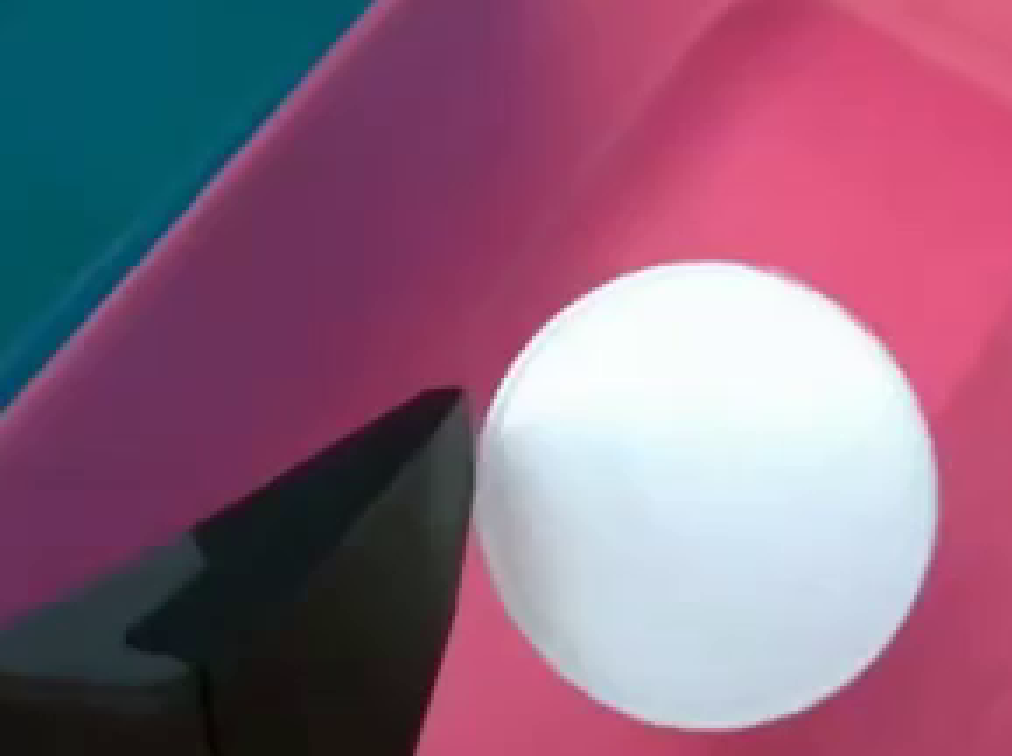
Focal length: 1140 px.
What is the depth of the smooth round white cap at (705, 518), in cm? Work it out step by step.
True size ≈ 4.4 cm
Edges: (705, 260), (705, 729)
Size in pixels = 729 - 260 = 469 px
Distance from the camera = focal length × true size / size in pixels = 1140 × 4.4 / 469 = 10.7 cm
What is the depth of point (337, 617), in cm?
7.4
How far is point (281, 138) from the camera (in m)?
0.13
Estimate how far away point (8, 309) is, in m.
0.20
